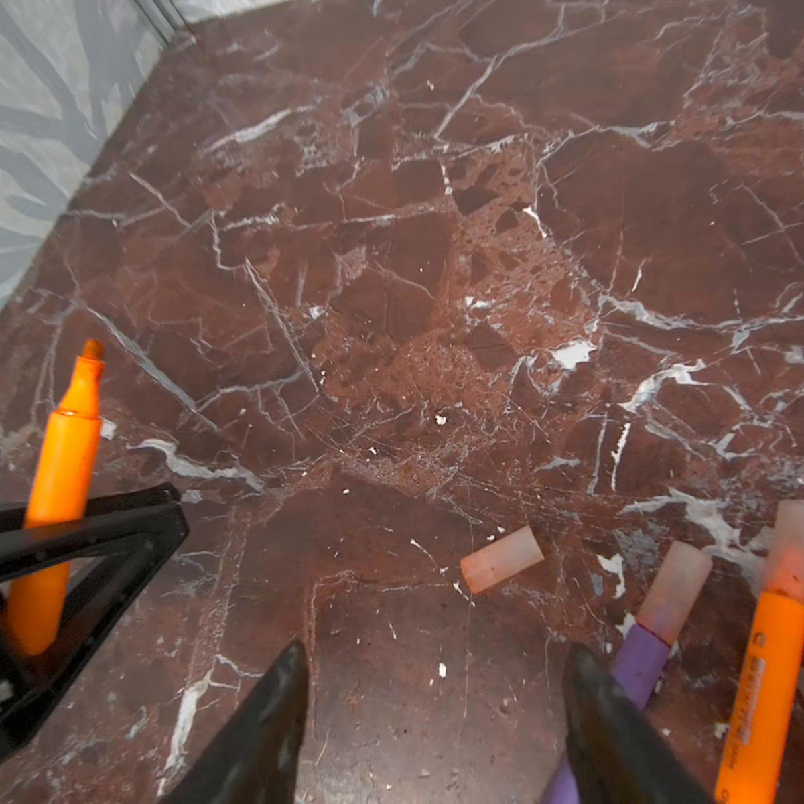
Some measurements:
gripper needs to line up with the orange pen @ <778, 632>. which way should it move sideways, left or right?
Right

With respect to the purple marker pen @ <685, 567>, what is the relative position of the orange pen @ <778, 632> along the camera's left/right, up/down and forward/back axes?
Right 1 inch, down 1 inch, back 1 inch

